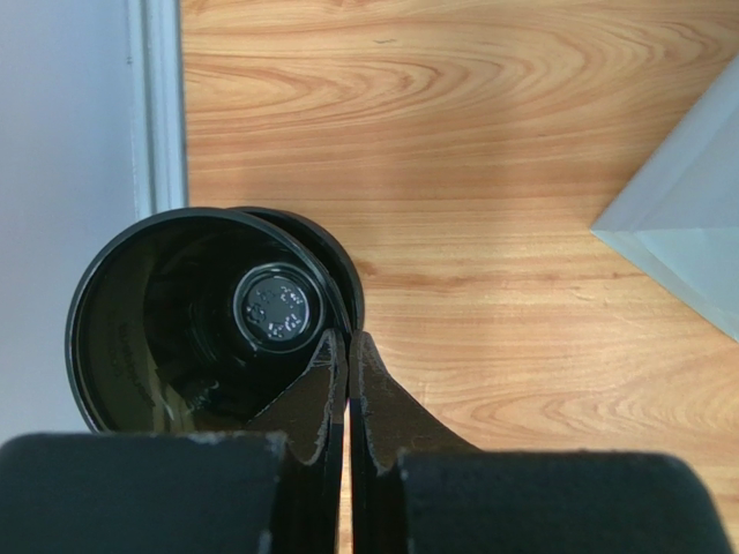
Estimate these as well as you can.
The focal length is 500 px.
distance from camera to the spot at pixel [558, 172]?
Somewhere near 299 millimeters.
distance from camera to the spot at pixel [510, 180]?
Somewhere near 302 millimeters.
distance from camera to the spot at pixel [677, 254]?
Somewhere near 224 millimeters.
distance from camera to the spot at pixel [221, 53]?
Somewhere near 308 millimeters.
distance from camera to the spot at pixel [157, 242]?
Somewhere near 166 millimeters.
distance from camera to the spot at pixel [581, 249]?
Somewhere near 302 millimeters.
